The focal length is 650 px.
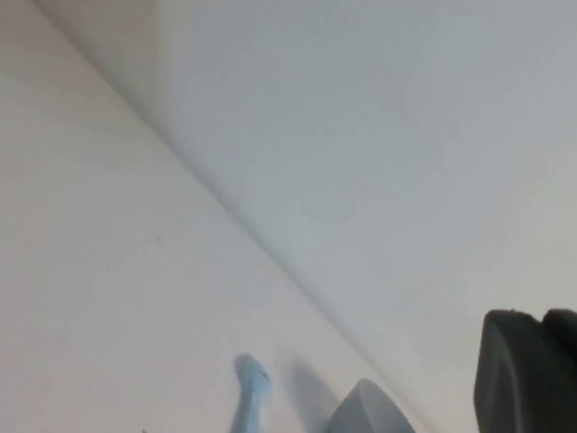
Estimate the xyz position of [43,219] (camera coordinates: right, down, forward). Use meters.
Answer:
(-0.152, 0.002, 0.411)

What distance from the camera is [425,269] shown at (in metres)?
0.832

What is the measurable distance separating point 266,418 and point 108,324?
15.7 centimetres

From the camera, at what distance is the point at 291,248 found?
33.11 inches

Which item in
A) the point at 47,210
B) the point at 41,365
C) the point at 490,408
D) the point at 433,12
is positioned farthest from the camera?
the point at 433,12

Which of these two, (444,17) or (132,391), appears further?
(444,17)

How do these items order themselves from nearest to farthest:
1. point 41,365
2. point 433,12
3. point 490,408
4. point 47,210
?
point 490,408
point 41,365
point 47,210
point 433,12

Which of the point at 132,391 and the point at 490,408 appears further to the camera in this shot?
the point at 132,391

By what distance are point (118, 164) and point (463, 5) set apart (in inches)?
15.63

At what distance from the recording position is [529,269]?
2.662 feet

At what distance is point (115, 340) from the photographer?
1.275ft

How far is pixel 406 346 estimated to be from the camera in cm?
88.0

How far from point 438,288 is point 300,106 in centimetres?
29.4

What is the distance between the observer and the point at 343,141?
2.554ft

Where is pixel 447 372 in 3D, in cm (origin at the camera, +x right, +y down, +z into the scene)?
(21.4, 21.0, 88.6)

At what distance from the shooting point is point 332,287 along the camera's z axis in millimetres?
856

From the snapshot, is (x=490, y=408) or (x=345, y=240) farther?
(x=345, y=240)

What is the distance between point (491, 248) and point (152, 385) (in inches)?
21.09

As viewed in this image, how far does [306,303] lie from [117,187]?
0.338m

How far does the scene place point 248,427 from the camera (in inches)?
17.74

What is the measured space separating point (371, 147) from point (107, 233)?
392 millimetres

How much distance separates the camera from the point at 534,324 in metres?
0.105

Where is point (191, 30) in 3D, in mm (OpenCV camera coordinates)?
(-110, -210, 743)
